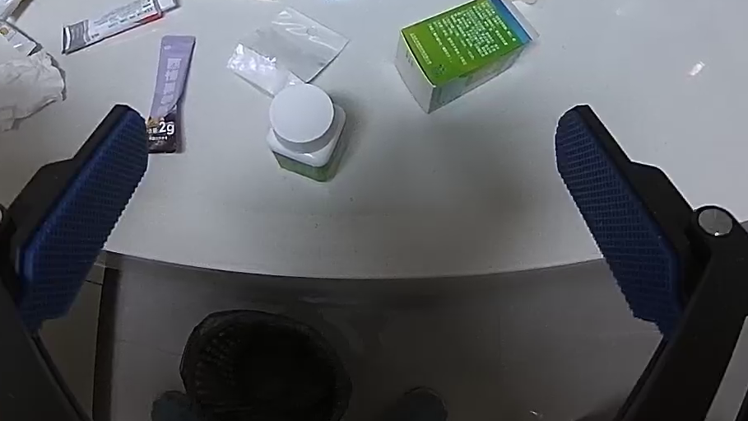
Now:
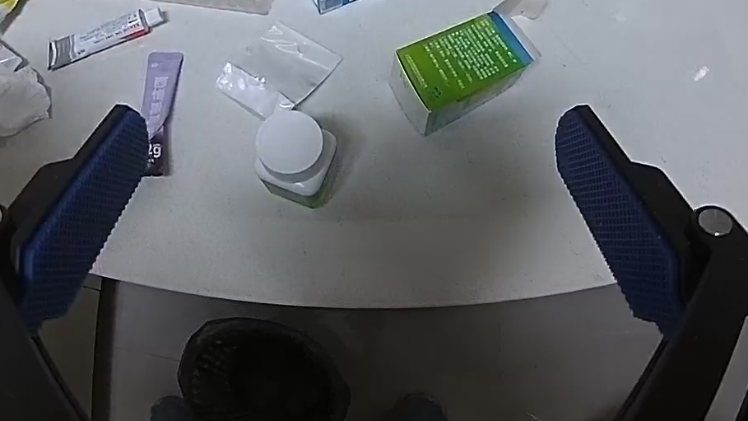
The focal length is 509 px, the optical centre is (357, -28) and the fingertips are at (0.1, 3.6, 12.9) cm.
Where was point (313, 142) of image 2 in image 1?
[324, 114]
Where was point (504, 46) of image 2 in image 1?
[503, 26]
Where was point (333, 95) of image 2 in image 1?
[341, 74]
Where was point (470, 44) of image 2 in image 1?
[471, 23]
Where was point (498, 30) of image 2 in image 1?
[498, 11]
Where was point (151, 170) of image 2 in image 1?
[165, 148]
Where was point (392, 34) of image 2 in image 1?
[398, 16]
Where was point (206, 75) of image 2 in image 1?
[218, 56]
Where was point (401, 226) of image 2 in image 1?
[408, 199]
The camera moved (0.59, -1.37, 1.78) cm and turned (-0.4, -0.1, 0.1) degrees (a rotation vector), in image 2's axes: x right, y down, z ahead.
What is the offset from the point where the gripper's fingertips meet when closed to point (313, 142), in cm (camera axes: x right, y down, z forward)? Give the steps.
In image 1: (324, 114)
Lens distortion: too large to triangulate
Depth by eye ≈ 25.7 cm
Right of the camera ≈ -2.3 cm
Down from the camera ≈ 9.0 cm
From the fingertips = (right, down, depth) − fingertips = (-2.3, 9.0, 25.7) − (0.1, 3.6, 12.9) = (-2.4, 5.4, 12.8) cm
Between the fingers? no
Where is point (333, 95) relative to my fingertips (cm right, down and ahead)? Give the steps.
In image 1: (341, 74)
Lens distortion: small
Without the rotation = (341, 74) rotated by (0.4, 0.1, -0.1) degrees = (342, 70)
Shift in y = 70 − 95 = -25 px
Pixels from centre = 70 − (-28) = 98 px
Depth = (focal length × move down − pixels from centre × move ahead) ÷ shift = (509 × (-1.37) − 98 × 1.78) ÷ (-25) = (-697.33 − 174.44) ÷ (-25) = -871.77 ÷ (-25) = 34.9 cm
Right of the camera ≈ -1.6 cm
Down from the camera ≈ 8.6 cm
From the fingertips = (right, down, depth) − fingertips = (-1.6, 8.6, 34.9) − (0.1, 3.6, 12.9) = (-1.7, 5.0, 22.0) cm
Between the fingers? no
